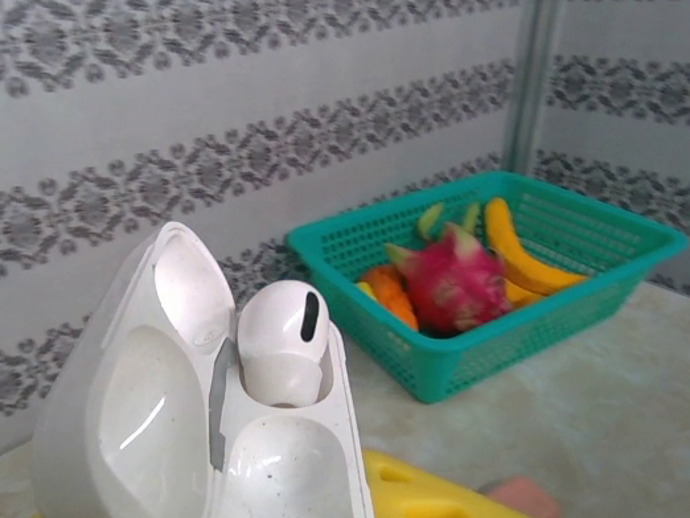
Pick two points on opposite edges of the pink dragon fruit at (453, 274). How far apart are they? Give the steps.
Physical size ≈ 9.7 cm
Edge pixels: (409, 295), (496, 256)
Apparent size = √((496 − 409)² + (295 − 256)²) = 95 px
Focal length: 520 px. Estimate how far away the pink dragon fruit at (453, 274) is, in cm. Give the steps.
Distance = focal length × physical size ÷ apparent size = 520 × 9.7 ÷ 95 = 53.1 cm
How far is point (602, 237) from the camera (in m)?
0.598
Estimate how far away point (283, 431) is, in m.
0.070
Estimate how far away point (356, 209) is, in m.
0.657
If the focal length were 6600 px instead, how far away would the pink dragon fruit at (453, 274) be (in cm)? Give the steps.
Distance = focal length × physical size ÷ apparent size = 6600 × 9.7 ÷ 95 = 673.9 cm
